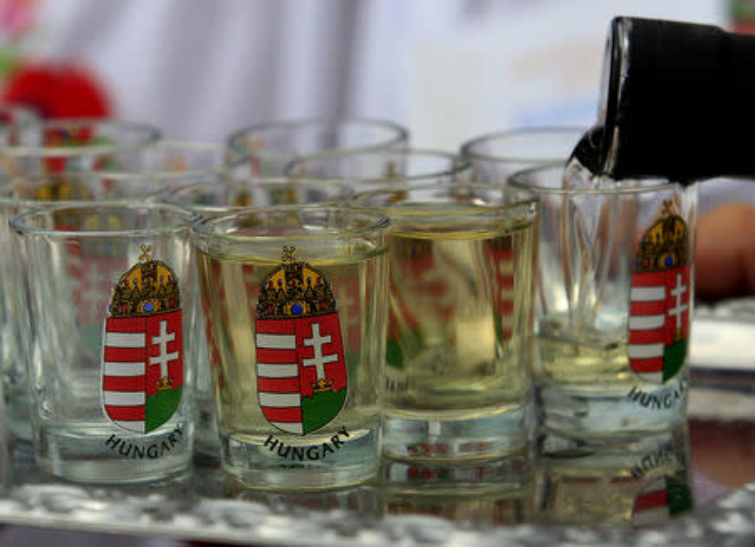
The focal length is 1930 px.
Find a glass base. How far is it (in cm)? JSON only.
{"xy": [301, 460], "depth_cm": 44.3}
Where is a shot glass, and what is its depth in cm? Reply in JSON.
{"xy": [297, 343], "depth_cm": 43.1}
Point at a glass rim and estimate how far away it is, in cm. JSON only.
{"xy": [247, 212], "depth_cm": 45.3}
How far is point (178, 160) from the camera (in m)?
0.572
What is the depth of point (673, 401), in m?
0.487
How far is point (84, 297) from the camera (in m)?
0.456
